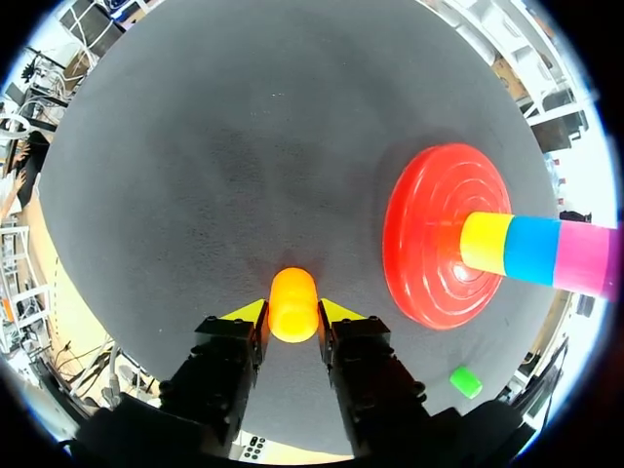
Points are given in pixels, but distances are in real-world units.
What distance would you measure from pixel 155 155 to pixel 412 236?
0.674ft

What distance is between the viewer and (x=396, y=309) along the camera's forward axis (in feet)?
0.488

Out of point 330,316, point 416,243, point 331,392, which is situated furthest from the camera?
point 331,392

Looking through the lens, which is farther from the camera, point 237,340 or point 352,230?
point 352,230

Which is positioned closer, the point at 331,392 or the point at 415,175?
the point at 415,175

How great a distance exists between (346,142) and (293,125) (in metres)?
0.040

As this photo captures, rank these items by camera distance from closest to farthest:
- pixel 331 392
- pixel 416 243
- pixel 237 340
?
pixel 237 340, pixel 416 243, pixel 331 392

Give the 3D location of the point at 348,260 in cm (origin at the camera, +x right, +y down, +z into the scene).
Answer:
(3.5, 2.4, 14.4)

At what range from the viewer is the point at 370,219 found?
14.3cm

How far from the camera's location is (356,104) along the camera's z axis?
137mm

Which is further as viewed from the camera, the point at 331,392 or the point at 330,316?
the point at 331,392

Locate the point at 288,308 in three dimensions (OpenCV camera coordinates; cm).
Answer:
(-0.6, 3.7, 8.9)

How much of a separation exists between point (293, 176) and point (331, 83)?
8.7 cm

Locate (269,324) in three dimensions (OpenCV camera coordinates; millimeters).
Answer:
(-15, 48, 94)

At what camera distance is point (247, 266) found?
141 mm

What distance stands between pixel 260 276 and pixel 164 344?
0.422ft

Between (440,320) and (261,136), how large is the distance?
0.660 ft

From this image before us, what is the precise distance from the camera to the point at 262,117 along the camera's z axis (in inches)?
5.30

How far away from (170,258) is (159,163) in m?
0.078

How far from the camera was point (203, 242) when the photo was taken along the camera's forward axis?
138 mm

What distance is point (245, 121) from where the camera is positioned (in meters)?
0.134

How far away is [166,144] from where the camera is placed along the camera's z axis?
0.132 meters

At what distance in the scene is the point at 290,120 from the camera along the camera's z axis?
5.34 inches
